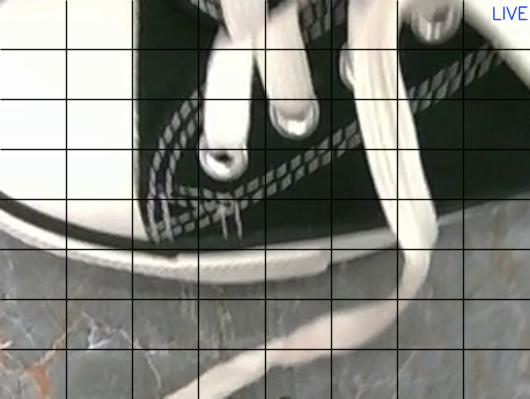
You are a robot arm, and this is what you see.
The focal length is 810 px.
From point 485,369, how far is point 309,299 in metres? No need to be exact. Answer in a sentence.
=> Taking depth into account, point 485,369 and point 309,299 are 0.05 meters apart.
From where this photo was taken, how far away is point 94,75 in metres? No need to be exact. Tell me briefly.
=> The range from the camera to point 94,75 is 0.18 meters.
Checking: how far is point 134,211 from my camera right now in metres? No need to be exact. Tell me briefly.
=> The photo places point 134,211 at a depth of 0.18 meters.
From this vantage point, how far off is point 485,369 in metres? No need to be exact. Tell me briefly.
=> The range from the camera to point 485,369 is 0.19 meters.
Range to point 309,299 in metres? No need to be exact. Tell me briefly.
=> Point 309,299 is at a depth of 0.20 meters.
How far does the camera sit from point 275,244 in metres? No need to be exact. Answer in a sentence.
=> From the viewpoint of this photo, point 275,244 is 0.18 meters away.
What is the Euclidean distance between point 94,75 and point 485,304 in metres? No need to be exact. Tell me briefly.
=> Between point 94,75 and point 485,304, the distance is 0.10 meters.
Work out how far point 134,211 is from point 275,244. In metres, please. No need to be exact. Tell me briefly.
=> The 3D distance between point 134,211 and point 275,244 comes to 0.03 meters.
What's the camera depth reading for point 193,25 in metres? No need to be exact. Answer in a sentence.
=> Seen from the camera, point 193,25 lies at a depth of 0.18 meters.
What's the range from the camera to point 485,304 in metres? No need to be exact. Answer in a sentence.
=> From the viewpoint of this photo, point 485,304 is 0.19 meters away.
